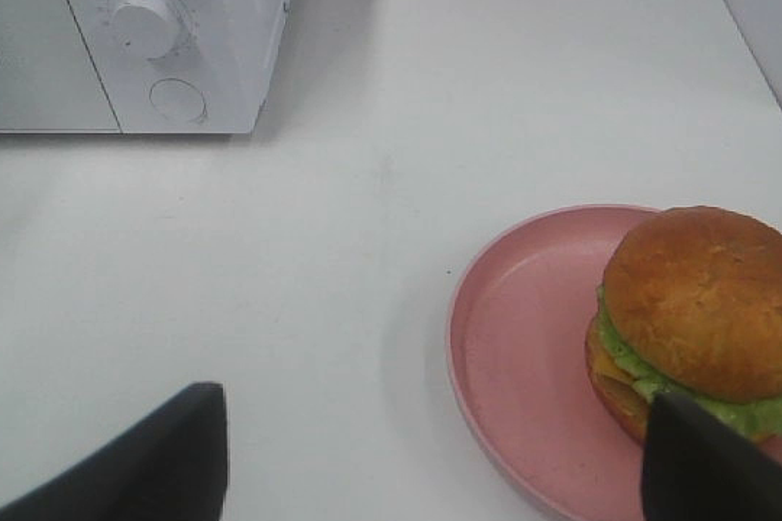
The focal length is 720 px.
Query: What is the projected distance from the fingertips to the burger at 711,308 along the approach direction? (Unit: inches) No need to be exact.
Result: 7
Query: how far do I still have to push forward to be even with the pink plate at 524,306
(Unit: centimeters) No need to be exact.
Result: 29
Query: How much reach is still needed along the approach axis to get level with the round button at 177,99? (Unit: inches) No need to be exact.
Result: 15
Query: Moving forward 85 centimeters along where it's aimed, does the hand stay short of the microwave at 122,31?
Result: No.
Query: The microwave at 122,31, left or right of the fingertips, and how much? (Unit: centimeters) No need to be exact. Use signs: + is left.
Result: +18
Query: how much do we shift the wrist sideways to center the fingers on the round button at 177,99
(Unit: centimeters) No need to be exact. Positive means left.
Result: +17
